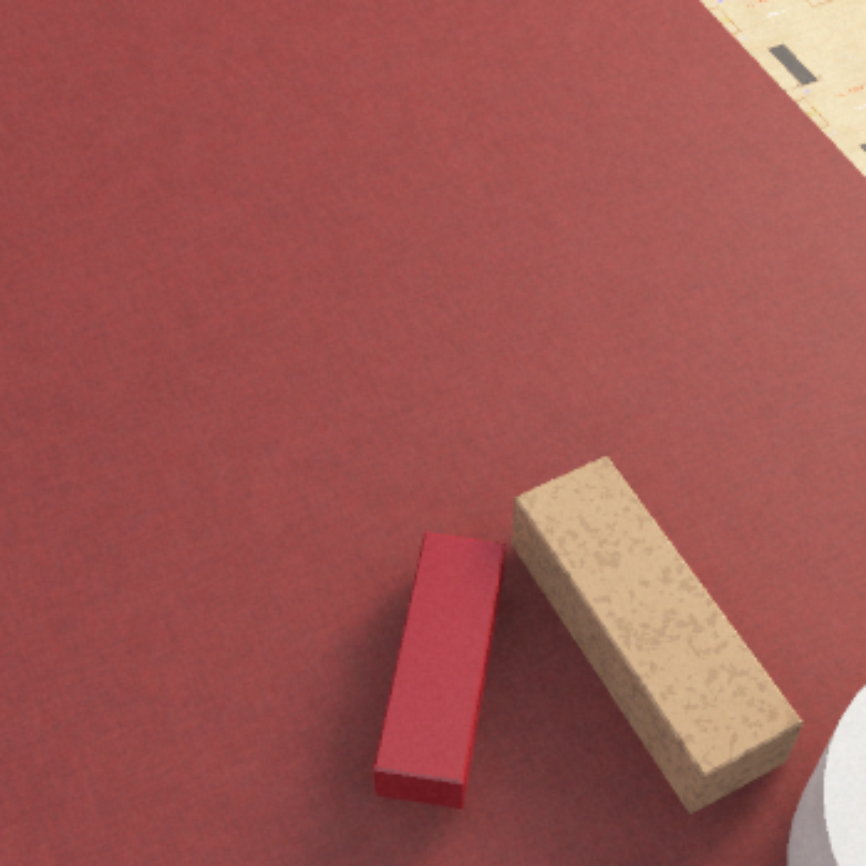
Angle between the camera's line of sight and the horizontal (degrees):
53
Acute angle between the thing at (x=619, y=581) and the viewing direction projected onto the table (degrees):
26
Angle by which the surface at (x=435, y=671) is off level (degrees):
0
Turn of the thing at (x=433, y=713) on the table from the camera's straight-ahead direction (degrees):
11
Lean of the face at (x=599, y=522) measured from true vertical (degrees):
90
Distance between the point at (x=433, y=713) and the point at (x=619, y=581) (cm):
6.7
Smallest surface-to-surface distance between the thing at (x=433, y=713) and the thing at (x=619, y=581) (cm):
0.8
